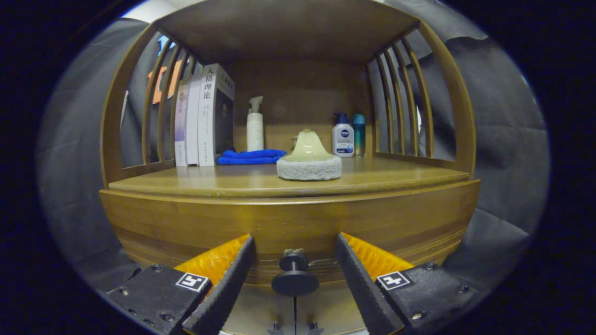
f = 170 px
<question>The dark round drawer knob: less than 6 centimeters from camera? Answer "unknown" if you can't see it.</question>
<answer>No</answer>
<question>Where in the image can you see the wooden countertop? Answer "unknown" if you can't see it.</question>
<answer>(x=204, y=181)</answer>
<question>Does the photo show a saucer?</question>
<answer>No</answer>
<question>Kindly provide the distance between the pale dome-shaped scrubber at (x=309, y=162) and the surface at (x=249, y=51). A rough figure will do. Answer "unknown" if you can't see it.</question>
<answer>Roughly 46 centimeters</answer>
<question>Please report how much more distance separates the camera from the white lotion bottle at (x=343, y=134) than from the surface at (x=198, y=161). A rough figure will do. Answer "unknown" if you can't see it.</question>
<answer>Roughly 12 centimeters</answer>
